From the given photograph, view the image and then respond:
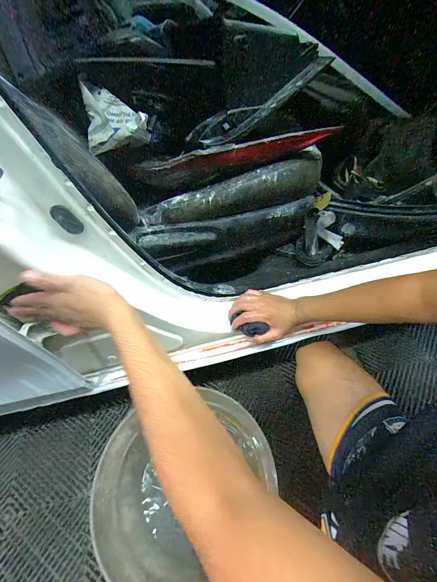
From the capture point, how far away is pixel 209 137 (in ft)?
1.667

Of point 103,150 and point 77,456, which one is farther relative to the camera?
point 77,456

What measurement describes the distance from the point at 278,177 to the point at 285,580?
21.97 inches

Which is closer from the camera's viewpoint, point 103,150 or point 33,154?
point 33,154

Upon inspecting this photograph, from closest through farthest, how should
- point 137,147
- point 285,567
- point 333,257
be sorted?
point 285,567 → point 137,147 → point 333,257

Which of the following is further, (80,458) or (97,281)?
(80,458)

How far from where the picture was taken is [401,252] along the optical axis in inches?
26.18

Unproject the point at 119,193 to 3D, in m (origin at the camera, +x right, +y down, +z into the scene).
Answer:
(-0.175, -0.173, 0.472)

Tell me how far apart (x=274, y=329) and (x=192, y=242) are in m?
0.262

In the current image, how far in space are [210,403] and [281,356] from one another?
357mm

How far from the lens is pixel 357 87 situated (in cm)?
55.4

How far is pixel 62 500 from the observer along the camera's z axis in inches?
27.14

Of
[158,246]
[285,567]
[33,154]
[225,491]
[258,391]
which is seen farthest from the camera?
[258,391]

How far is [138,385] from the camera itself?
28.8 cm

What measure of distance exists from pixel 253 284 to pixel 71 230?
392 mm

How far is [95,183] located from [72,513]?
0.795 meters

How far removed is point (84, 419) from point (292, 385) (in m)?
0.637

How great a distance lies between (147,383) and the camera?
283 millimetres

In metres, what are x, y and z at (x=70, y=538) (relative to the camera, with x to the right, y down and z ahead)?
(-0.359, 0.598, 0.644)

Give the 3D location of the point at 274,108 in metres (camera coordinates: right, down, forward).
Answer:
(0.105, -0.345, 0.504)

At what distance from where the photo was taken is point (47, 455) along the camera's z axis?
0.752m

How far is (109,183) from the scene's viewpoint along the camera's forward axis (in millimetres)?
450

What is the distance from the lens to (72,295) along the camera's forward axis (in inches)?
13.44
